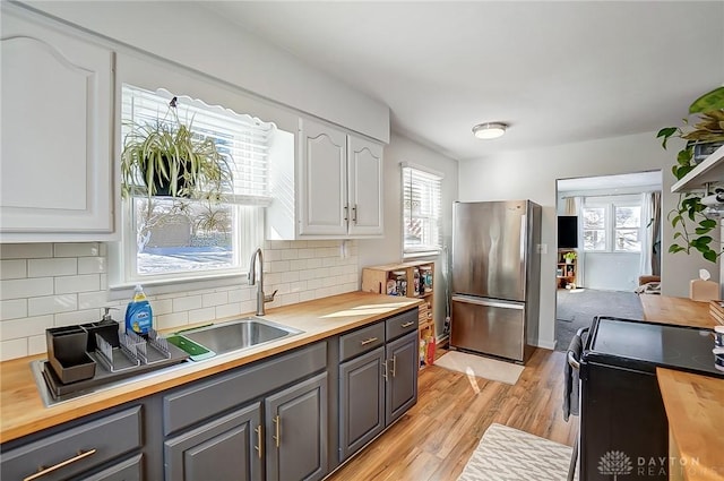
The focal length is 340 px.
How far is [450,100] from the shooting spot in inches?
106

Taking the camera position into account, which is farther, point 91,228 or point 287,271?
point 287,271

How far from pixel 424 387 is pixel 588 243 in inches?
295

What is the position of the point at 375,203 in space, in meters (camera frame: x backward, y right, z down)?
(-2.73, 0.10, -0.30)

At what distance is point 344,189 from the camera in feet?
8.00

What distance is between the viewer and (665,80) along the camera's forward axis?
2.35 m

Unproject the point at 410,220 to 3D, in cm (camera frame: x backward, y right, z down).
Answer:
(-384, 55, -23)

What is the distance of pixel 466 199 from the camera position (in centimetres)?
474

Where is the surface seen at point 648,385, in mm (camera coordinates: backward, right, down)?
(-1335, 1131, 571)

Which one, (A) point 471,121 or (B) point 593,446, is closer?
(B) point 593,446

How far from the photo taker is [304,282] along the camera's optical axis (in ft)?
8.23

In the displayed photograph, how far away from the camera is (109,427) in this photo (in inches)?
41.7

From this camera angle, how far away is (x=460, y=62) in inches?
83.0

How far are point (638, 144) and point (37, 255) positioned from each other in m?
4.86

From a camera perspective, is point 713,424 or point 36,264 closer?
point 713,424

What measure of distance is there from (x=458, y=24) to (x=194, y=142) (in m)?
1.49

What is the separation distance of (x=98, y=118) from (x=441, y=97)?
2224 mm

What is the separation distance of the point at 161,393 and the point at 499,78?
2.59m

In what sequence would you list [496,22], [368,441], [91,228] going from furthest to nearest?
1. [368,441]
2. [496,22]
3. [91,228]

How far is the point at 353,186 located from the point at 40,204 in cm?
173

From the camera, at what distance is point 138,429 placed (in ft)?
3.69

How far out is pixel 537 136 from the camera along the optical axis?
12.0 feet

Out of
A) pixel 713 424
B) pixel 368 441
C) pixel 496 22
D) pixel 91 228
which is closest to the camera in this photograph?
pixel 713 424
